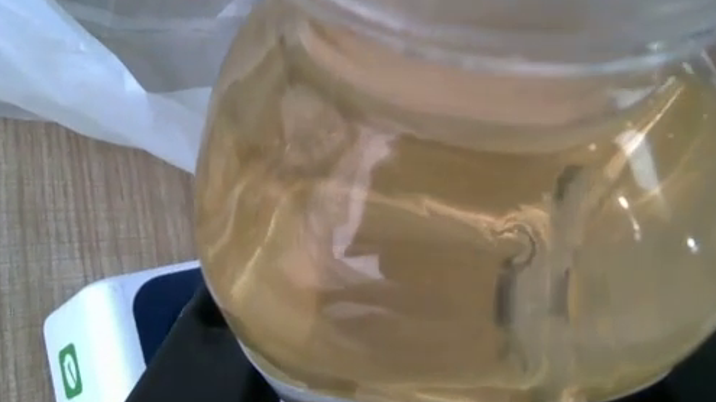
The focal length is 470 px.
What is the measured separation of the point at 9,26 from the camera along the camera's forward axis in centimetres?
15.6

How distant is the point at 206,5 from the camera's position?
1.035ft

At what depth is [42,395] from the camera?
0.18 meters

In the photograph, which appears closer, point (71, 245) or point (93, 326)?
point (93, 326)

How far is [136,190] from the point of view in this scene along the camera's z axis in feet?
0.77

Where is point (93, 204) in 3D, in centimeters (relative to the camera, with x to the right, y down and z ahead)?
(-12.1, 0.2, 22.0)

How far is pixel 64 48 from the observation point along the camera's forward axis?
159mm

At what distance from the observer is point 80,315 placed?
0.15 meters

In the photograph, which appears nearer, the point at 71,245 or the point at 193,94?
the point at 71,245

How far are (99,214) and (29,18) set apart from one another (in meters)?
0.09

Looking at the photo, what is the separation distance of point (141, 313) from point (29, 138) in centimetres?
12.0

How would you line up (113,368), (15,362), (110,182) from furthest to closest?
(110,182), (15,362), (113,368)

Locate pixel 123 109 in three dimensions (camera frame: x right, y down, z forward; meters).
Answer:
(-0.084, -0.033, 0.172)

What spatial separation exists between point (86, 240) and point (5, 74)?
73mm

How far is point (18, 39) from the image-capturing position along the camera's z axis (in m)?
0.16

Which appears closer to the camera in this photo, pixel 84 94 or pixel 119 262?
pixel 84 94

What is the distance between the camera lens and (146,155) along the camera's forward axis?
9.72 inches

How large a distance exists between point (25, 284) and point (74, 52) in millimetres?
95

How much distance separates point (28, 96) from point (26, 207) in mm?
48

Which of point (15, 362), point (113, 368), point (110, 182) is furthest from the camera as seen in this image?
point (110, 182)

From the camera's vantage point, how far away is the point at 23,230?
0.20 m

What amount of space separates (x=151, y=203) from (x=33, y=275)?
0.06 m

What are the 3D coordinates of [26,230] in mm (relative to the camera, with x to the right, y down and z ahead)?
(-136, 12, 198)
